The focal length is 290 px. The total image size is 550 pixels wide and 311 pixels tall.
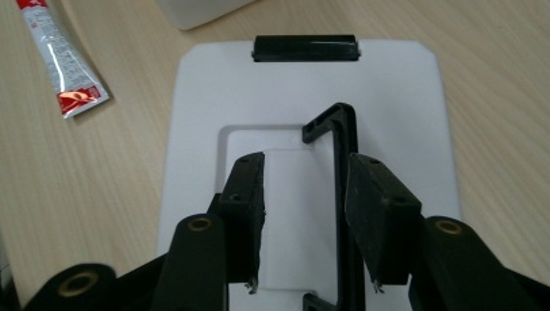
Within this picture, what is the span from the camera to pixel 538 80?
0.211 meters

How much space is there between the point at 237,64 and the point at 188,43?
0.201 feet

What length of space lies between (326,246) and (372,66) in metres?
0.120

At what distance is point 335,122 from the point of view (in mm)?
129

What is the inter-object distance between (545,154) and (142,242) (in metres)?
0.280

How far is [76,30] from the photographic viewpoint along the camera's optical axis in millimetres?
238

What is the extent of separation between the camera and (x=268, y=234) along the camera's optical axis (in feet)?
0.564

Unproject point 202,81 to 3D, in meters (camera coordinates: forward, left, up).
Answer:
(0.195, 0.048, 0.049)

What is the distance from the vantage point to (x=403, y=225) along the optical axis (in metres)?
0.072

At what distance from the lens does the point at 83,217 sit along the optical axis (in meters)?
0.203

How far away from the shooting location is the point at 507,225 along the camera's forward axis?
189 mm

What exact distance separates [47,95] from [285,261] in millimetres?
218

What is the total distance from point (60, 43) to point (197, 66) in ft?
0.368

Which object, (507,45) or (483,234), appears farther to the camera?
(507,45)

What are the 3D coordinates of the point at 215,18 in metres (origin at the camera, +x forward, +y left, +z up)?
(0.228, 0.046, 0.107)

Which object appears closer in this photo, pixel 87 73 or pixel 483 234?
pixel 483 234

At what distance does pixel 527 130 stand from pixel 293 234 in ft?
0.592

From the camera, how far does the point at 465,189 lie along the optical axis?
195mm

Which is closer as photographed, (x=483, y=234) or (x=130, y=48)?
(x=483, y=234)

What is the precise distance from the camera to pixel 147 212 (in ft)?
0.660

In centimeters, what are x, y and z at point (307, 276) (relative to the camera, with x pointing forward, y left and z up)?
(16.5, -1.8, -6.8)
